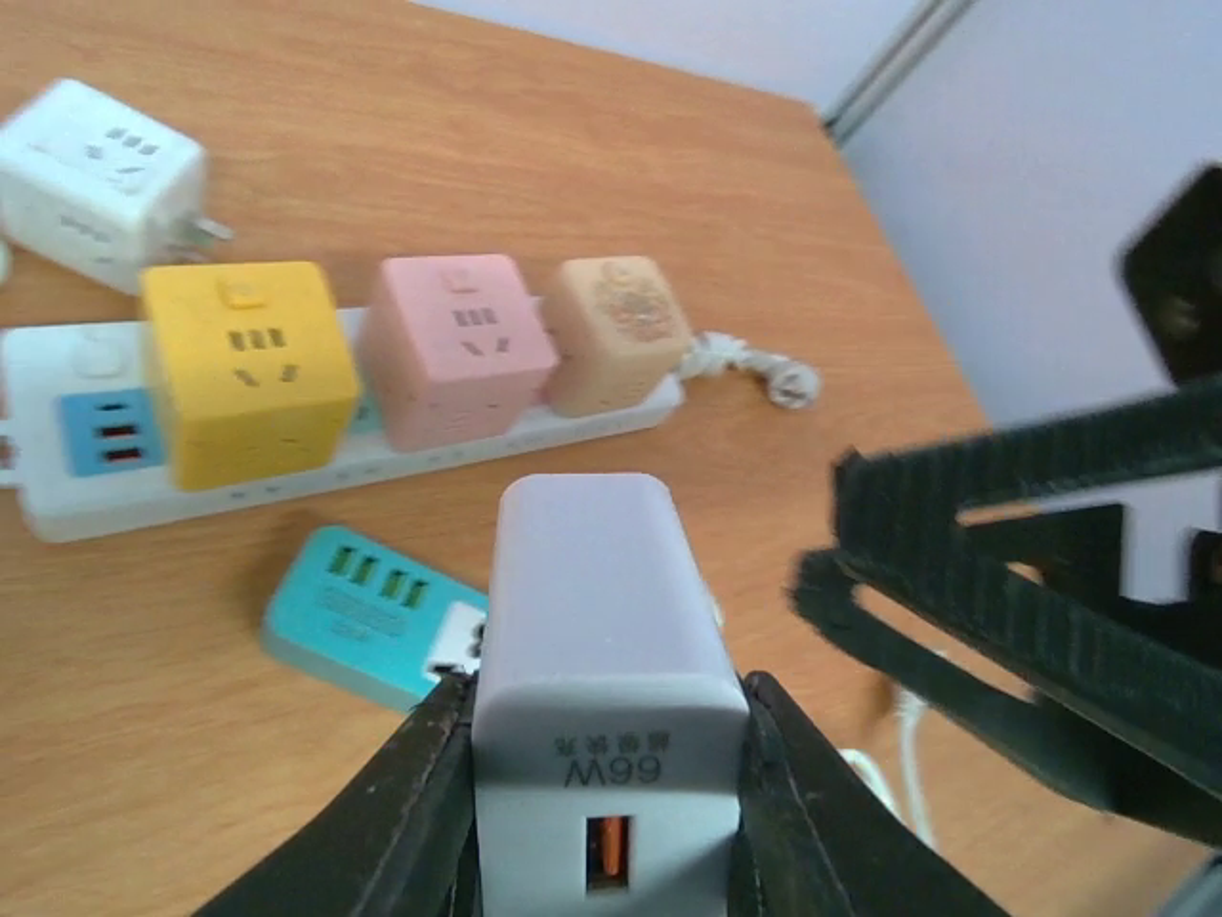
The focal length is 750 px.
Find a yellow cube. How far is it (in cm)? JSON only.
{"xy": [249, 363], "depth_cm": 24.6}
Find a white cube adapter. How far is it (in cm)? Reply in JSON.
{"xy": [100, 176], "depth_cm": 28.7}
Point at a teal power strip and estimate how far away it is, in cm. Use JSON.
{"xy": [373, 612], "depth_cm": 28.6}
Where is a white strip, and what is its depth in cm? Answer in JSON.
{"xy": [58, 478], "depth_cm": 25.7}
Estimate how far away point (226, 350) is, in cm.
24.4
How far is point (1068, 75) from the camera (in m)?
0.60
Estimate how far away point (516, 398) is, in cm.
32.0
